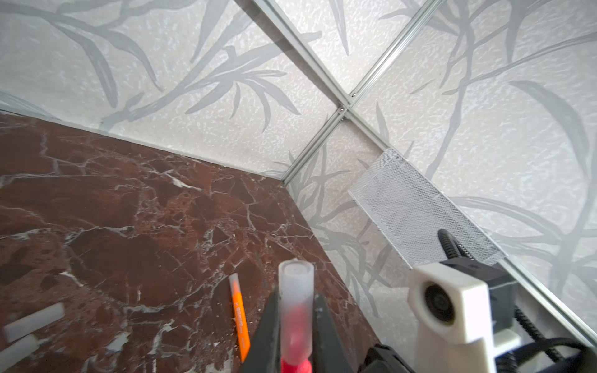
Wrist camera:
| the surface at (x=350, y=316) distance from viewpoint | 56.6 centimetres |
| the surface at (x=202, y=340) distance from viewpoint | 29.8 centimetres |
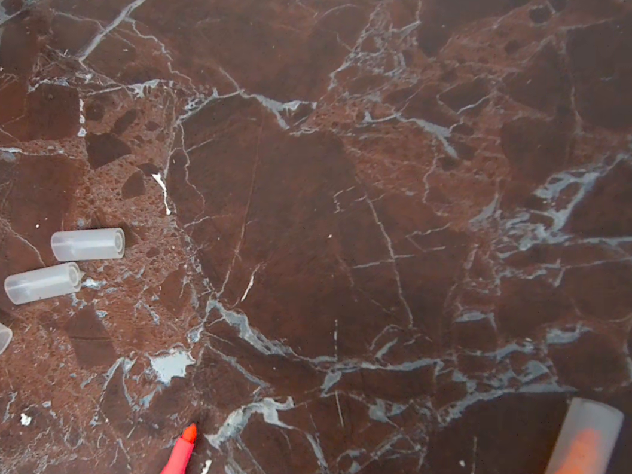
| the surface at (x=121, y=250) distance from viewpoint | 19.8 centimetres |
| the surface at (x=580, y=109) distance from viewpoint | 25.0 centimetres |
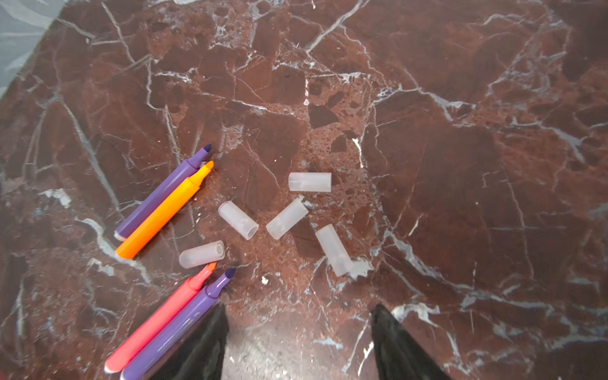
| the surface at (x=221, y=171) distance from viewpoint | 21.4 centimetres |
| the surface at (x=110, y=347) distance from viewpoint | 19.9 centimetres |
